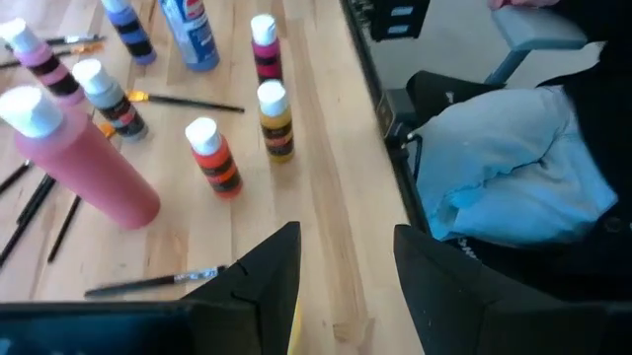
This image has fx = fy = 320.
In 3D, how far are the fingertips from the yellow paint bottle at (275, 113)? Use cm.
about 21.9 cm
Is the closest approach of the TCP's axis to the red-orange bottle at (209, 144) within 5 cm? (Y/N)
N
Is the separation between the thin paintbrush at (123, 287) and the tool tip below 20 cm? (Y/N)
N
